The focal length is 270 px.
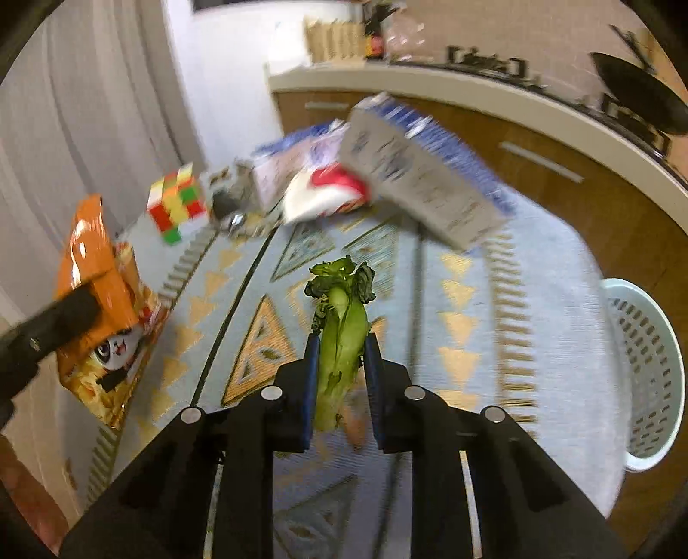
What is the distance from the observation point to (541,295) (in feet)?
0.553

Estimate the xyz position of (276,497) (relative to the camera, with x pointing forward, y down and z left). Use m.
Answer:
(0.105, 0.120, 0.037)

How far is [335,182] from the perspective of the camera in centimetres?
20.1

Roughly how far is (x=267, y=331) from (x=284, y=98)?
692 mm

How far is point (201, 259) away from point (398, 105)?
21.1 cm

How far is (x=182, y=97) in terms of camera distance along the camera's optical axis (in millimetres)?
441

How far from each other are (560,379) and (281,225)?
10.44 inches

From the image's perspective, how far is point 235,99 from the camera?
0.542 meters

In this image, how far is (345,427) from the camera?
130 mm

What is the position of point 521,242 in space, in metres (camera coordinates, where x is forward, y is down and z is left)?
(0.203, -0.034, -0.164)

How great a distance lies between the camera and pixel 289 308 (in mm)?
183

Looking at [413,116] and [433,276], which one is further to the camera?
[433,276]

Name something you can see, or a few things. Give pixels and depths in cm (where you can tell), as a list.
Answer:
- green vegetable stalk (342, 336): 11.7 cm
- patterned tablecloth (495, 301): 17.0 cm
- pale perforated plastic basket (645, 379)
- red-and-white pouch (327, 198): 20.0 cm
- large milk carton (422, 181): 17.1 cm

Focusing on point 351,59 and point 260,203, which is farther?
point 351,59

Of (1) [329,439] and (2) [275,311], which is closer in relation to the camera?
(1) [329,439]

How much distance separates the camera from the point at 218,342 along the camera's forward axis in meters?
0.169

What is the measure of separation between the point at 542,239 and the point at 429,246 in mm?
125

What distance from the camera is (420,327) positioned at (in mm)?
164
